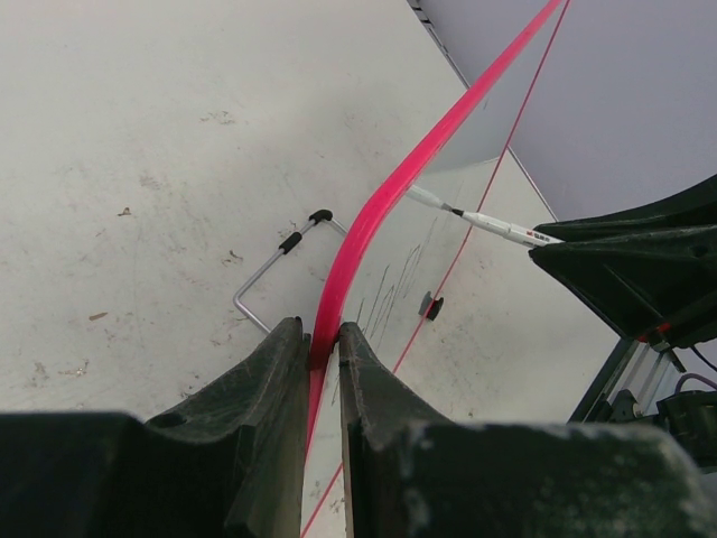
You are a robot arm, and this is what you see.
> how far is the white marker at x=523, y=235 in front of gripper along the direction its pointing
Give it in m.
0.124 m ahead.
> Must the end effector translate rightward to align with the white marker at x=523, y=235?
yes
